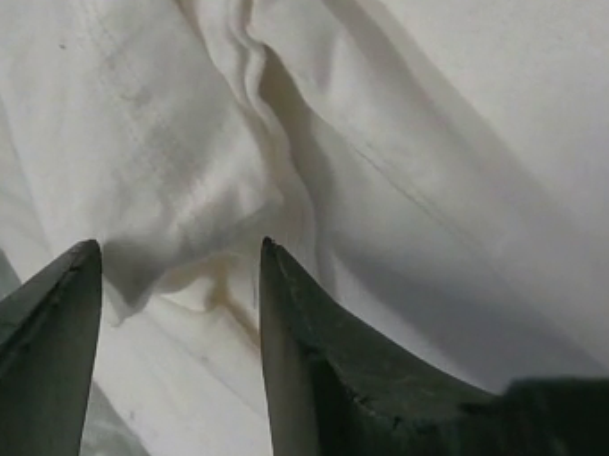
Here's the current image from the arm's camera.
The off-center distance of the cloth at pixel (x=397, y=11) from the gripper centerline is 4 centimeters right.
